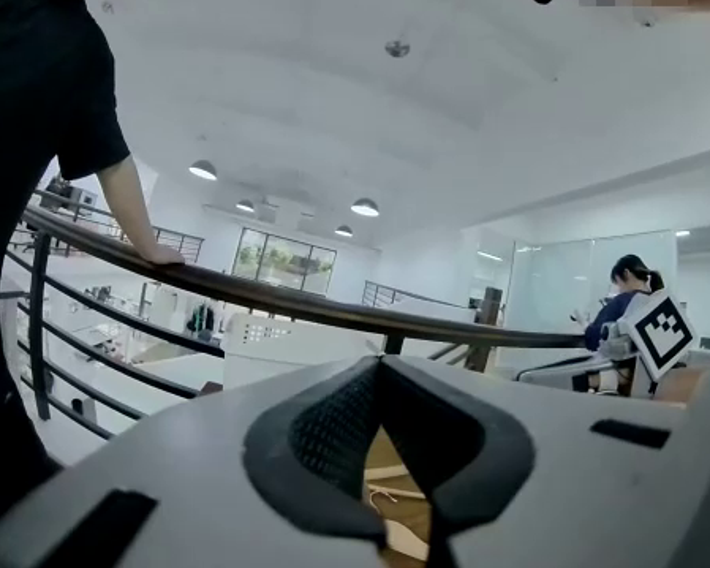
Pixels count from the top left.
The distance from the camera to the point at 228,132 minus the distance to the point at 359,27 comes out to 2.4 meters.
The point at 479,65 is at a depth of 1.7 meters.
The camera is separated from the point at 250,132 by 4.0 meters.
